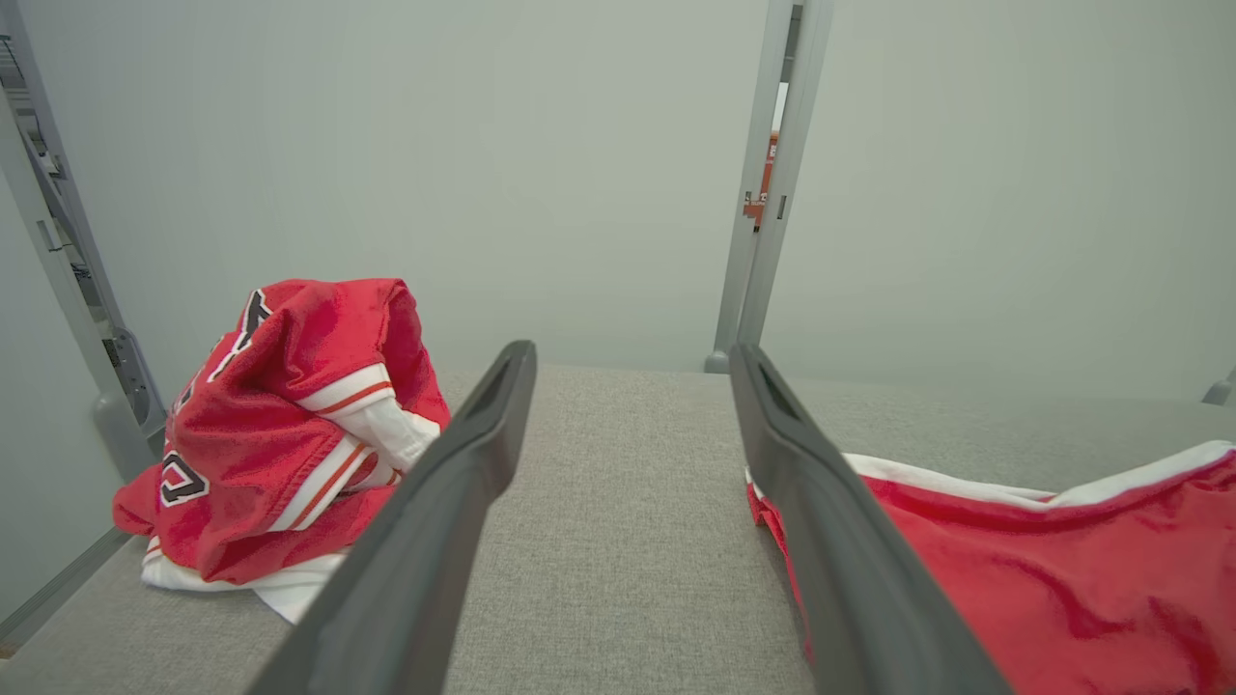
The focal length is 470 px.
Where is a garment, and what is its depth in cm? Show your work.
Location: (311, 416)
Opposite edges: (187, 588), (402, 283)
Span in pixels = √((402 − 187)² + (588 − 283)²) = 373 px
Actual span ≈ 19.1 cm
Depth = focal length × actual span ÷ span in pixels = 470 × 19.1 ÷ 373 = 24.1 cm
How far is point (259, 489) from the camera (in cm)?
20.7
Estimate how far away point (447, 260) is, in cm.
71.1
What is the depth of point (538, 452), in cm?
33.8
